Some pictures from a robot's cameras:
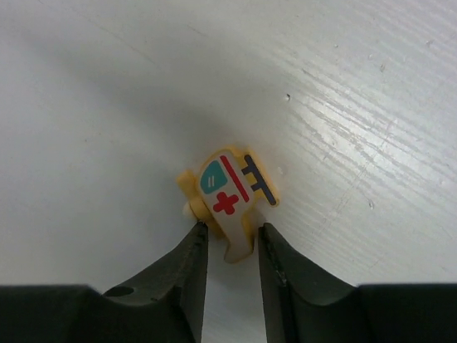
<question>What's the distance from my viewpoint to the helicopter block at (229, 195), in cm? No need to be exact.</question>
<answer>13</answer>
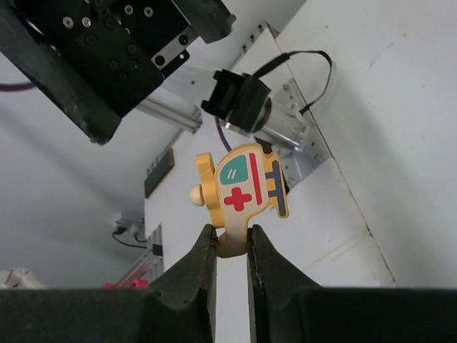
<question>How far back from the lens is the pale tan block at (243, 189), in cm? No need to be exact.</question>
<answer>13</answer>
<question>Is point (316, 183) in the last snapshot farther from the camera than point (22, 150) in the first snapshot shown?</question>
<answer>Yes</answer>
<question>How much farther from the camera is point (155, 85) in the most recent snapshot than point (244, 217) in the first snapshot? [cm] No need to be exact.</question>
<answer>6</answer>
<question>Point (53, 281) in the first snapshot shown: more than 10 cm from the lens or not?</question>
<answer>Yes</answer>
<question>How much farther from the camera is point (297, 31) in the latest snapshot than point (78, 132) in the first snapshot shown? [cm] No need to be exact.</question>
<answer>48</answer>
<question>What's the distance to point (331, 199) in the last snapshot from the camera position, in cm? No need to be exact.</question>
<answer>45</answer>
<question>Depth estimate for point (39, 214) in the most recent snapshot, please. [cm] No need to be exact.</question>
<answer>115</answer>
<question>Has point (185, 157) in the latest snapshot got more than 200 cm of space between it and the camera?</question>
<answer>No</answer>
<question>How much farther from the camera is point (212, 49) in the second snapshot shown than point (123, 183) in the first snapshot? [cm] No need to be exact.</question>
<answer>65</answer>
